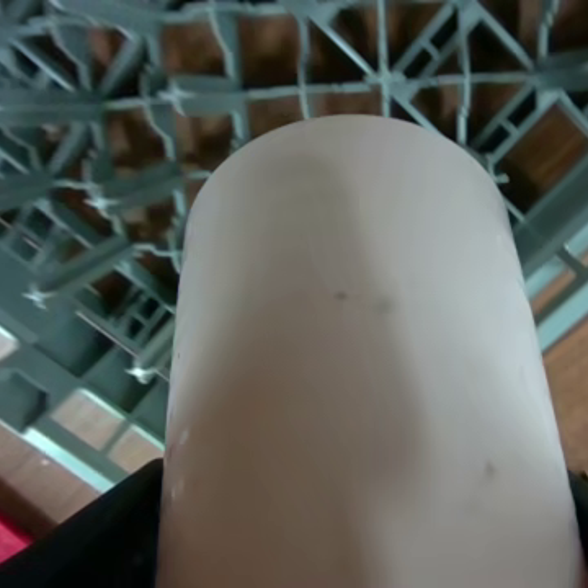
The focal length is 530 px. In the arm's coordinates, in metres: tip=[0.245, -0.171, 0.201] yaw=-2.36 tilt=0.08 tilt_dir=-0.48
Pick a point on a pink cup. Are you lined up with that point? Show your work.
Pink cup: at (360, 329)
Where the gripper would land: (365, 224)
Error right in the image ≈ 0.001 m
Error up in the image ≈ 0.035 m, ignoring height (the point only appears below the landing spot because of the viewpoint)
Image right, in the arm's axes = (cos(yaw), sin(yaw)) = (cos(-2.36), sin(-2.36)) = (-0.710, -0.704)
Image up, in the arm's axes = (-sin(yaw), cos(yaw)) = (0.704, -0.710)
Move = error right × image right + error up × image up = 0.001 × (-0.710, -0.704) + 0.035 × (0.704, -0.710) = (0.024, -0.026) m
Target = tip + move = (0.245, -0.171) + (0.024, -0.026) = (0.269, -0.197) m
Length of the move = √(0.024² + (-0.026)²) = 0.035 m
Lined up (within 0.02 m)? 0.035 ≥ 0.02, so no
